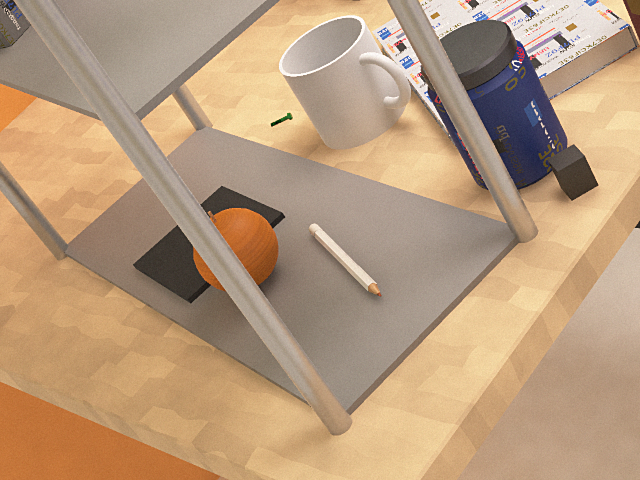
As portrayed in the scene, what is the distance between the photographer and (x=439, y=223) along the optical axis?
36.17 inches

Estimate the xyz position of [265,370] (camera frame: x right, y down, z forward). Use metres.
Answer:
(-0.039, 0.094, 0.888)

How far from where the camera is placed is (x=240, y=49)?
1.35 m

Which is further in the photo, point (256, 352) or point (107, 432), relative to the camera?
point (107, 432)

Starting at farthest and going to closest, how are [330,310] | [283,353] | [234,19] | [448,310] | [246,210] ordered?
1. [246,210]
2. [330,310]
3. [448,310]
4. [283,353]
5. [234,19]

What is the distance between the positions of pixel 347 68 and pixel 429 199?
153 millimetres

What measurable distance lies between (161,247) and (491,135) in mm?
345

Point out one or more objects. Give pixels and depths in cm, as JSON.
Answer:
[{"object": "mug", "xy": [347, 84], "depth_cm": 103.9}, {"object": "block", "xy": [573, 172], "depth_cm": 86.0}]

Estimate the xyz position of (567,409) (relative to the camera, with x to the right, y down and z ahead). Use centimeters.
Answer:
(31.7, 21.7, 158.4)

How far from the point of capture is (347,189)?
3.340 ft

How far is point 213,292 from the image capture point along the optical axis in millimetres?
1000

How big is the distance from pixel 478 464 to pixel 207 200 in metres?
0.65

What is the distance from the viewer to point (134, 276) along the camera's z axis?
1.08 m

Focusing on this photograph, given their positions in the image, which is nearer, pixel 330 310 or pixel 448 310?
pixel 448 310

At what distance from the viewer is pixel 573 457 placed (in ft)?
4.99

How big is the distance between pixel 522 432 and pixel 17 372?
0.75 meters

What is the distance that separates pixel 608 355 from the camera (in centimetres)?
161.9

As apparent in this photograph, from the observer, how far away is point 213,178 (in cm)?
114.8
